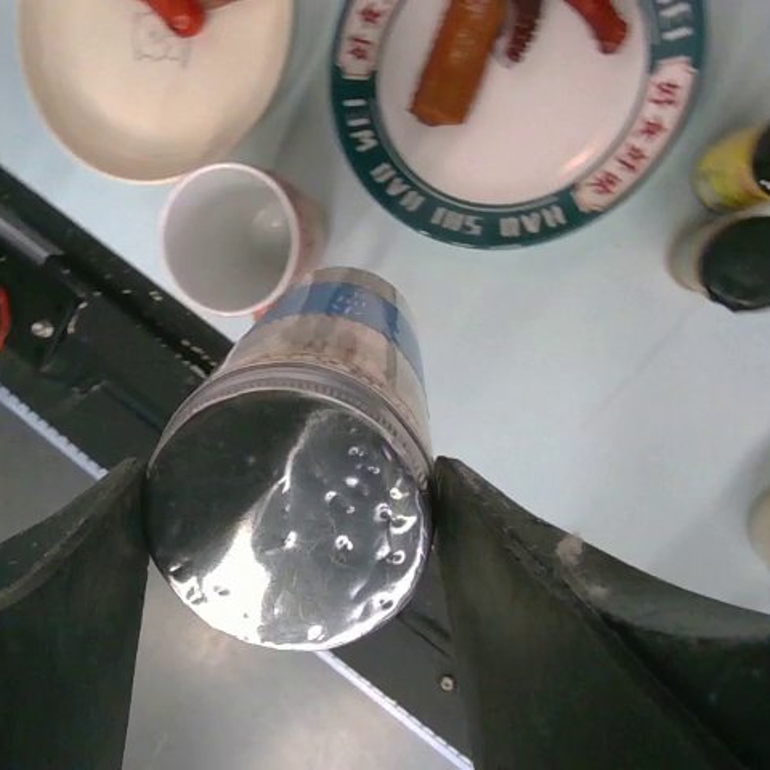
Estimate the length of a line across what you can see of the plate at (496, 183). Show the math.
Real size ≈ 19.0 cm
Edge pixels: (336, 124), (684, 124)
Size in the image = 684 - 336 = 348 px
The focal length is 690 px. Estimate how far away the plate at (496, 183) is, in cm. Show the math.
Distance = focal length · real size / size in the image = 690 · 19.0 / 348 = 37.7 cm
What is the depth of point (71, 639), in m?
0.083
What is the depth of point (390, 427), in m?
0.125
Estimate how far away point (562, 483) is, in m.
0.440
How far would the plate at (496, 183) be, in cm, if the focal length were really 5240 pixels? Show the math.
Distance = focal length · real size / size in the image = 5240 · 19.0 / 348 = 286.1 cm
